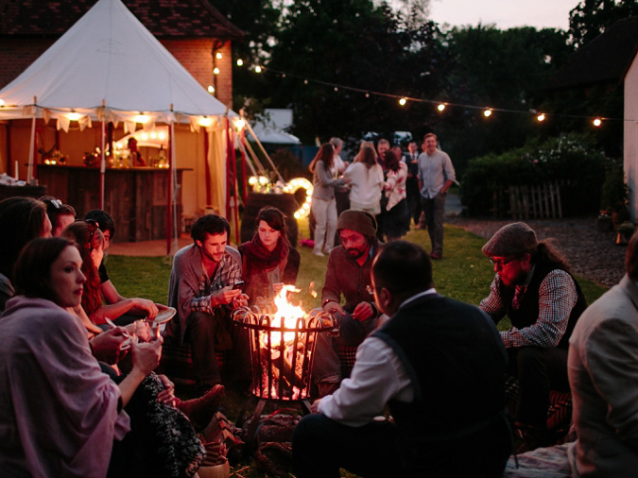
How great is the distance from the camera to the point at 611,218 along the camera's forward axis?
16.3 metres

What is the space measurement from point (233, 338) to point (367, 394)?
257cm

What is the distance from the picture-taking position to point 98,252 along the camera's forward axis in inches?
180

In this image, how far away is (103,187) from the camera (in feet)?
37.7

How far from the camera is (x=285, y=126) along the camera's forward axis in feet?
121

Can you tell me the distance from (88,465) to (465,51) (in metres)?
56.3

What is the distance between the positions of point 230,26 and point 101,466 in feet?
58.9

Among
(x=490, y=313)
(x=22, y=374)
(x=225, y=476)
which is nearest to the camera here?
(x=22, y=374)

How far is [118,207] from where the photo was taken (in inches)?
511

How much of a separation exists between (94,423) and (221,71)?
1815 cm

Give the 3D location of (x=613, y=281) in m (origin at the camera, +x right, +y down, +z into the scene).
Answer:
(3.79, 0.54, 9.58)

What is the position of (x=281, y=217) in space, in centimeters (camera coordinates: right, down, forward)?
(-28, -15, 525)

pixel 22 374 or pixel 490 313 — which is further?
pixel 490 313

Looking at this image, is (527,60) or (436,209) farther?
(527,60)

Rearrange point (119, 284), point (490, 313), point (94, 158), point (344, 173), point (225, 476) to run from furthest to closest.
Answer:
point (94, 158), point (344, 173), point (119, 284), point (490, 313), point (225, 476)

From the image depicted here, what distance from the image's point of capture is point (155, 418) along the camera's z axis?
9.33 feet

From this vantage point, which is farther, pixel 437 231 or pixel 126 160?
pixel 126 160

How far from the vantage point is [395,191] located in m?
11.2

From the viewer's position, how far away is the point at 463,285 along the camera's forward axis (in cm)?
898

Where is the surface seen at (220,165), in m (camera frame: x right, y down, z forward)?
(-1.89, -1.41, 13.81)

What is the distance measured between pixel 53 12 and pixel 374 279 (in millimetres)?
18491

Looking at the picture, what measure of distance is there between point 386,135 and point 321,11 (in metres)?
17.4

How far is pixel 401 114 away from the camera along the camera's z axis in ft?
83.4
